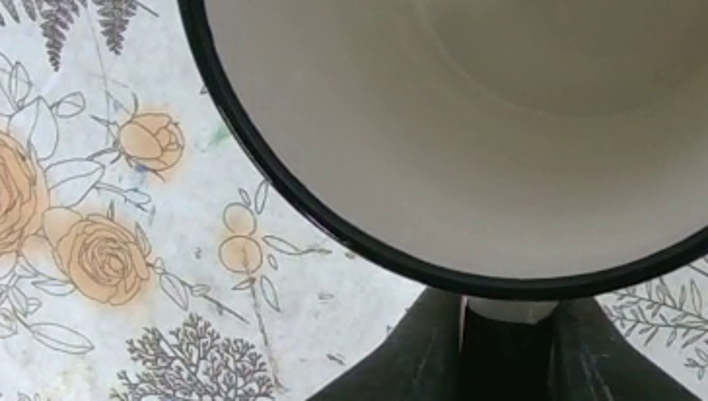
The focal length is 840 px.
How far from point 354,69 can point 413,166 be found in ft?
0.056

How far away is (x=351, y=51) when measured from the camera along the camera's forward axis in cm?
12.6

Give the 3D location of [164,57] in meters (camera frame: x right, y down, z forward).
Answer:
(-0.049, -0.038, 0.235)

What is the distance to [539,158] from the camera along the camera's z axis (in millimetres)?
125

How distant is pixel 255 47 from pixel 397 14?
28 mm

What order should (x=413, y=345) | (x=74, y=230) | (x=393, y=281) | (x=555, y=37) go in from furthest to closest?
1. (x=74, y=230)
2. (x=393, y=281)
3. (x=555, y=37)
4. (x=413, y=345)

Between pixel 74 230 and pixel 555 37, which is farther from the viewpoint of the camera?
pixel 74 230

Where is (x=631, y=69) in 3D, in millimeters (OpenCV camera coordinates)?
(44, -21, 127)

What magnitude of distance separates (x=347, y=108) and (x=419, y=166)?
13mm

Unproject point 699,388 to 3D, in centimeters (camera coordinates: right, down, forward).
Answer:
(9.0, 4.9, 20.8)

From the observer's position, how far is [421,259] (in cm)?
11.0

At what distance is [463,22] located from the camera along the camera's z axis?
136 mm

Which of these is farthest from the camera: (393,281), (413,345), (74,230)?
(74,230)

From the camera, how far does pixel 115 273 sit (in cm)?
25.7

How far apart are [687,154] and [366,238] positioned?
4.5cm

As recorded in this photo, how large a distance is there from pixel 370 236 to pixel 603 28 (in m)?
0.053

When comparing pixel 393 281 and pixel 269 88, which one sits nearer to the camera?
pixel 269 88

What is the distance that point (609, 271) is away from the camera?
10.5cm

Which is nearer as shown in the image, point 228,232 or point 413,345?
point 413,345

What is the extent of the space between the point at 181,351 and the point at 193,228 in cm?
3.8

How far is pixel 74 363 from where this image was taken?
0.887 feet

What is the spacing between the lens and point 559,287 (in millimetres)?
106

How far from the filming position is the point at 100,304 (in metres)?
0.262
